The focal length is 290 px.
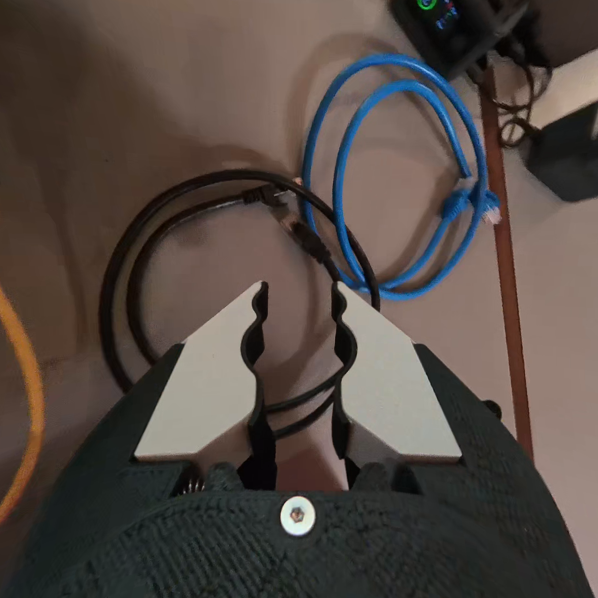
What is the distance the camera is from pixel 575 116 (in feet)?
0.81

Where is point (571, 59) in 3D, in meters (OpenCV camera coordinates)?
(0.249, -0.218, 0.279)

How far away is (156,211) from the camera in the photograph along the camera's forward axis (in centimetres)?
17.1

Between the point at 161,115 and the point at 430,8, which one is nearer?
the point at 161,115

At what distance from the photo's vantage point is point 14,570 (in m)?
0.14

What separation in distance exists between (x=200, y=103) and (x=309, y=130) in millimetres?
69

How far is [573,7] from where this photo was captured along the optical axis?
267 millimetres

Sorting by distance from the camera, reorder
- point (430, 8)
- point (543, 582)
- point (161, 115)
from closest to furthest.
point (543, 582)
point (161, 115)
point (430, 8)

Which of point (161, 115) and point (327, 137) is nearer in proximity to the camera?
point (161, 115)

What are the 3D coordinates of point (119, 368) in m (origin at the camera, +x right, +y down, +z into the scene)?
(-0.102, 0.040, 0.165)

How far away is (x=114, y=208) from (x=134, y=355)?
3.34 inches

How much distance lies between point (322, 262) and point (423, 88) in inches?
5.31

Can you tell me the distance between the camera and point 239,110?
193 millimetres

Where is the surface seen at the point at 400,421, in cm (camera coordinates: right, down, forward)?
(2.4, 2.9, 6.9)

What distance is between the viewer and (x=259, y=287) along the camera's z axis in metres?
0.13

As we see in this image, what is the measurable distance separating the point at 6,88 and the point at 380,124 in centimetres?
22.2

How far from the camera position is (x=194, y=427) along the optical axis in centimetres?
6.8

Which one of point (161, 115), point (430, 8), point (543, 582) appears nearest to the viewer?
point (543, 582)

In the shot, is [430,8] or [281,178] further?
[430,8]

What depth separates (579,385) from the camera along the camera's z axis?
0.31 m

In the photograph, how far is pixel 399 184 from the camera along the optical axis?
0.23 metres

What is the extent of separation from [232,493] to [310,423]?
147 mm

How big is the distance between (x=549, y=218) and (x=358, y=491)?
349mm
